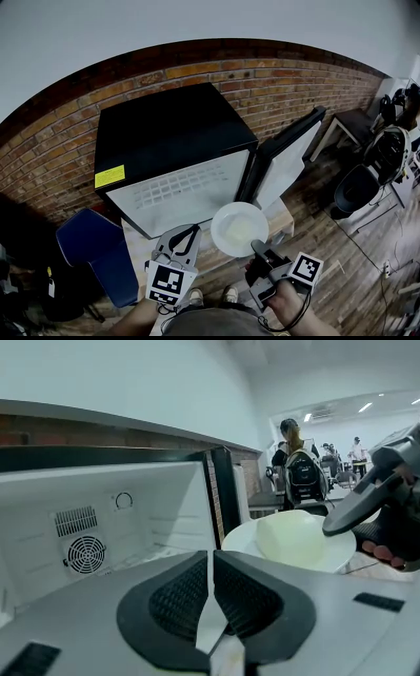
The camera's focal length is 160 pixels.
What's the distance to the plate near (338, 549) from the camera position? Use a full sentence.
The camera's distance to the plate near (338, 549) comes out to 13.6 centimetres.
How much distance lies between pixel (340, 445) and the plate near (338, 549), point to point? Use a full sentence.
The distance of pixel (340, 445) from the plate near (338, 549) is about 522.7 centimetres.
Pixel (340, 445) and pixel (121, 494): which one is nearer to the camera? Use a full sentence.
Between pixel (340, 445) and pixel (121, 494), the one that comes first in depth is pixel (121, 494).
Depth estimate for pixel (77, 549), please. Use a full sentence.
The range from the camera to pixel (77, 549) is 27.5 centimetres.
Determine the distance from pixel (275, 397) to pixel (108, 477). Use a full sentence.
A straight line from pixel (275, 397) to pixel (108, 477) would be 336.5 centimetres long.
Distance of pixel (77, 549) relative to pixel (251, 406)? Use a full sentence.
The estimated distance from pixel (77, 549) to pixel (251, 406) is 300.9 centimetres.
